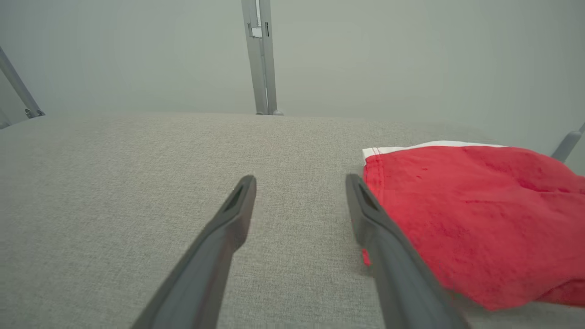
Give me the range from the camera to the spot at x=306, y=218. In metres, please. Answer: roughly 0.233 metres
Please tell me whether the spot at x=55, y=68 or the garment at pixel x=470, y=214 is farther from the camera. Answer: the spot at x=55, y=68
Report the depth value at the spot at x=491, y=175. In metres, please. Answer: roughly 0.195 metres
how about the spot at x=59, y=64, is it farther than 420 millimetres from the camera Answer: yes
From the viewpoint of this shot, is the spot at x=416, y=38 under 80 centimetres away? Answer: yes
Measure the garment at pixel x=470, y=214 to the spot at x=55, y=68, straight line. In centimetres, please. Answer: roughly 125.0 centimetres
